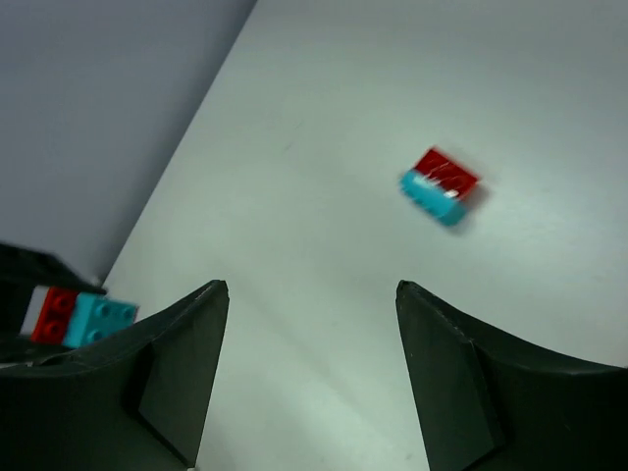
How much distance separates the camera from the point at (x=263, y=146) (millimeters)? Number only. 589
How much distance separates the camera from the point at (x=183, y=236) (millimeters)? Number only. 648
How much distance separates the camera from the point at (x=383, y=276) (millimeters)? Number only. 407
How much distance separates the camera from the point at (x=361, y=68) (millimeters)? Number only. 513
